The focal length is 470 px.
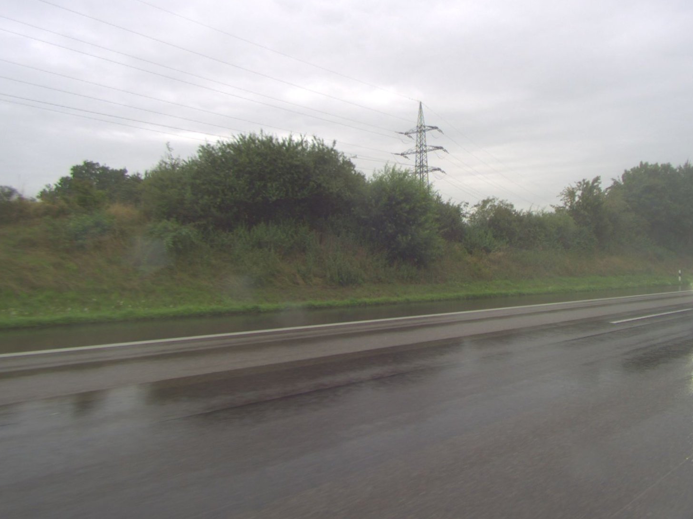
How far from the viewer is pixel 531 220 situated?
34.4 meters

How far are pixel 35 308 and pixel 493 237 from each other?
979 inches

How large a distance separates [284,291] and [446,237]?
13.4 metres

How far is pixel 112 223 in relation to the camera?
1798 centimetres

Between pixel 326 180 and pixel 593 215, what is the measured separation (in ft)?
92.4

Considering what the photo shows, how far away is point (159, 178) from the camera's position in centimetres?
2013

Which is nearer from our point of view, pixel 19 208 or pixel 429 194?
pixel 19 208

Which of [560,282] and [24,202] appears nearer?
[24,202]

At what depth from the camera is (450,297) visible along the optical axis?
1894 centimetres

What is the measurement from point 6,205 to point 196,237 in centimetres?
614

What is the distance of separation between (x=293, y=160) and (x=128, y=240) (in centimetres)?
762

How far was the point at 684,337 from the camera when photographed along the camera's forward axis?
28.0 ft

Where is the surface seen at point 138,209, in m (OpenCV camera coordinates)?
(-8.29, -1.91, 19.62)

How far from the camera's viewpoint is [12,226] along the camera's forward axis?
16672 mm

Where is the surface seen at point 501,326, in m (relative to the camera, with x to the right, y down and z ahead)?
(3.53, 1.46, 10.48)

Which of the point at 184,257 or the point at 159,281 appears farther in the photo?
the point at 184,257

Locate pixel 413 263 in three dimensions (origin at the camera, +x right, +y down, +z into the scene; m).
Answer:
(3.31, 0.20, 23.06)

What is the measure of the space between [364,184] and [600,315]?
16.3 m

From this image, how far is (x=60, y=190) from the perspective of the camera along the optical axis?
17.8 metres

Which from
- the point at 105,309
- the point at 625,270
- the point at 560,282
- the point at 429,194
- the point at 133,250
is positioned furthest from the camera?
the point at 625,270

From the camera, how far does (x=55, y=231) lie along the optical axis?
16.4 meters

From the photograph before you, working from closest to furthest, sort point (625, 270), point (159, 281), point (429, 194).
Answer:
point (159, 281), point (429, 194), point (625, 270)

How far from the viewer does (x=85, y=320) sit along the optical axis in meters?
11.5
